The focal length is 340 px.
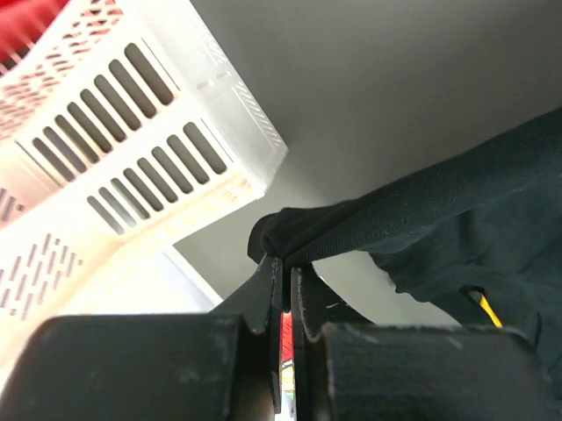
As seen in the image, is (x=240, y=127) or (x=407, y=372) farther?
(x=240, y=127)

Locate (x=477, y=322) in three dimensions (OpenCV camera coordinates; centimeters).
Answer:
(1.9, 1.1, 3.3)

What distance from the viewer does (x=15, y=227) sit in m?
0.315

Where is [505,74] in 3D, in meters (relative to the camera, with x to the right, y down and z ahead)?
(0.161, -0.100, 0.249)

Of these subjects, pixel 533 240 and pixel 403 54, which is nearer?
pixel 403 54

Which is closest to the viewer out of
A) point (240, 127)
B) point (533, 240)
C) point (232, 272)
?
point (240, 127)

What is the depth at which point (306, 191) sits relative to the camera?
13.19 inches

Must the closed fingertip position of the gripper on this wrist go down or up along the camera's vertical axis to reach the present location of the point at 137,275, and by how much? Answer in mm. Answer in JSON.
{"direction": "down", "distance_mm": 39}

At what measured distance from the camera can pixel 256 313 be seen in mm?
79

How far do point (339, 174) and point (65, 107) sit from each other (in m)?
0.273

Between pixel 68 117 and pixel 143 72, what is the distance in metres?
0.101

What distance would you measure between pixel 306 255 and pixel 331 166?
20.0cm

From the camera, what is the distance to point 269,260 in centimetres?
12.5

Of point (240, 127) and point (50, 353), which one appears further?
point (240, 127)

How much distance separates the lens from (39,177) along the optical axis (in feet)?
1.210

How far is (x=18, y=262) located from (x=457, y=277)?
418 mm

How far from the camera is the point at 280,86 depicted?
0.287 metres

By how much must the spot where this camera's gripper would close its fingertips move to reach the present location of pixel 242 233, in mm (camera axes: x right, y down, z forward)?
(-48, 6, 230)

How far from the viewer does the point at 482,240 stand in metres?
0.294

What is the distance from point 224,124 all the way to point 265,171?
4.7 centimetres

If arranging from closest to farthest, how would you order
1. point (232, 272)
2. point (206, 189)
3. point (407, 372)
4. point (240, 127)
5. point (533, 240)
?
point (407, 372) < point (240, 127) < point (533, 240) < point (206, 189) < point (232, 272)

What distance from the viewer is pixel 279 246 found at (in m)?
0.137

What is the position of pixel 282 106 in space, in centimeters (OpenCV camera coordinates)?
(-0.3, -9.0, 29.6)

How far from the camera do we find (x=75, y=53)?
267 millimetres

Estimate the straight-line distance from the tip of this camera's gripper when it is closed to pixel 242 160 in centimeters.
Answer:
10.7

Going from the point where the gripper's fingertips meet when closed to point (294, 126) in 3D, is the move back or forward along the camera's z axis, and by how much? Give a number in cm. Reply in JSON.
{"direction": "forward", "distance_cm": 15.4}

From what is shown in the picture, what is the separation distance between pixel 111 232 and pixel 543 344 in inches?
19.37
